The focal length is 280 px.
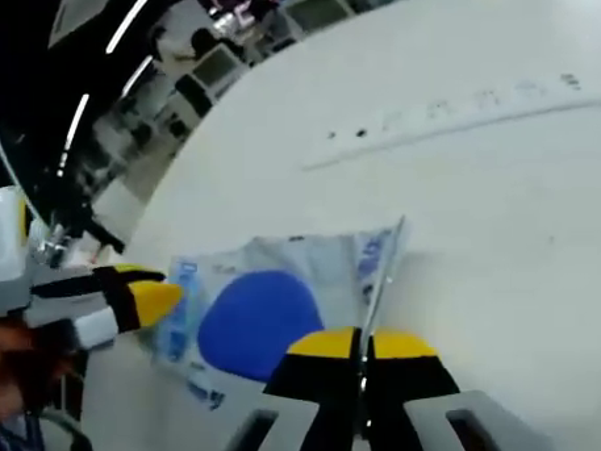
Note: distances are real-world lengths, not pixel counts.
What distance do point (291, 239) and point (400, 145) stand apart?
11.1cm

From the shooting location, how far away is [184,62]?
2.33m

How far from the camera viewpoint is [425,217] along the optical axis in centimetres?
15.3

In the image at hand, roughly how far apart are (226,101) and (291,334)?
680 mm

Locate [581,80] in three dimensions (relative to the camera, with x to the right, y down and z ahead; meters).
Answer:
(0.226, -0.119, 0.115)

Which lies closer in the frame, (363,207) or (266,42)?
(363,207)

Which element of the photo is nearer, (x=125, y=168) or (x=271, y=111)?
(x=271, y=111)

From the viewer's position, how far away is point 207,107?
2819 millimetres

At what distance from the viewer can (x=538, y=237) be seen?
10.3 centimetres

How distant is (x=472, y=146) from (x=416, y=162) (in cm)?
4.3

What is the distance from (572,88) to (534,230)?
14.7 cm

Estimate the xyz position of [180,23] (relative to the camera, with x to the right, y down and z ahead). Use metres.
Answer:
(-2.414, -3.508, 3.743)

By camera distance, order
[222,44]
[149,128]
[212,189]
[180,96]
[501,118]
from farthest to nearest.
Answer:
[149,128] > [180,96] > [222,44] > [212,189] > [501,118]

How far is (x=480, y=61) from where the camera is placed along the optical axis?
0.664ft

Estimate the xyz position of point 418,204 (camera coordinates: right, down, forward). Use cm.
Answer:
(7.3, -1.3, 16.1)

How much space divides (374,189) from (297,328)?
0.353 ft

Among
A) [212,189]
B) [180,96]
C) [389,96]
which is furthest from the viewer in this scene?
[180,96]

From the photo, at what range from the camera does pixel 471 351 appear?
0.10 meters

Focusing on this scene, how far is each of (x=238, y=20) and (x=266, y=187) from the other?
3431 mm

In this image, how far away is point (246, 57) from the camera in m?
2.29

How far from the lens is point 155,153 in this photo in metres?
4.50

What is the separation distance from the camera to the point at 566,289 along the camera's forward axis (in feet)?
0.27

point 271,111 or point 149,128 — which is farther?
point 149,128
